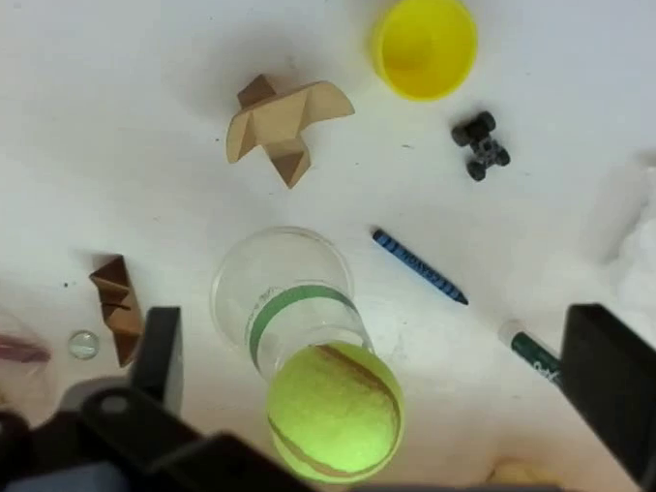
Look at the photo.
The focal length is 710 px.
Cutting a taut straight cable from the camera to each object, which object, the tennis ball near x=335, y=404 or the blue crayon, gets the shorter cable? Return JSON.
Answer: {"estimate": "the tennis ball"}
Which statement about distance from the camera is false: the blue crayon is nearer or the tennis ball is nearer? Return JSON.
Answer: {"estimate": "the blue crayon is nearer"}
